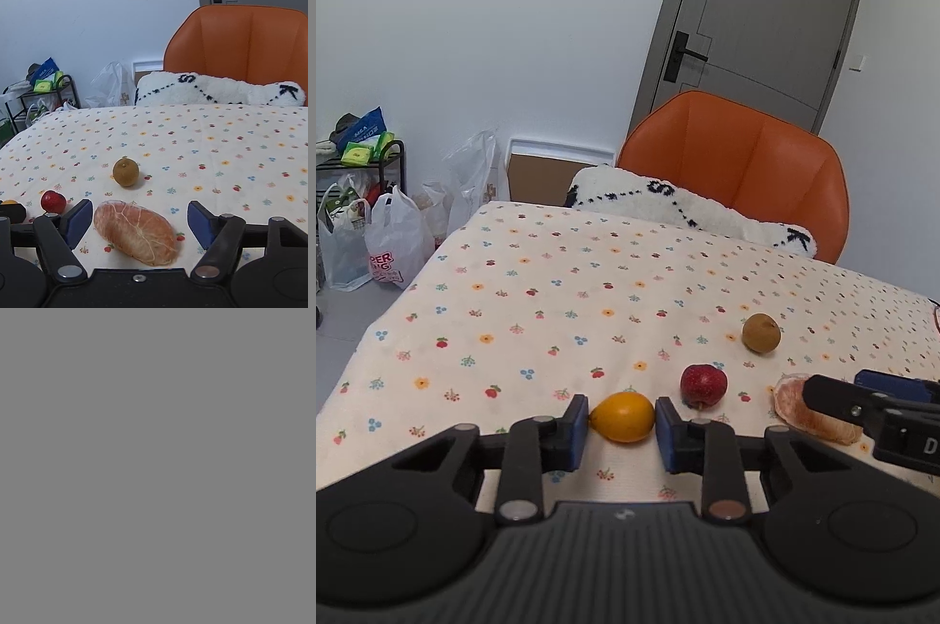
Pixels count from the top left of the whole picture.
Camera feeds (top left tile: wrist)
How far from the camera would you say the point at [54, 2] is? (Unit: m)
The distance from the camera to the point at [54, 2] is 1.316 metres.
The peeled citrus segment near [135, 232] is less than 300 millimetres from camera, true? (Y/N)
Y
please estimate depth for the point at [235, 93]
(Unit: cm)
The point at [235, 93] appears at a camera distance of 55.1 centimetres.
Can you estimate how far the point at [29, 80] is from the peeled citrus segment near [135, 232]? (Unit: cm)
Straight-line distance, the peeled citrus segment near [135, 232] to the point at [29, 80]: 179.4 centimetres.
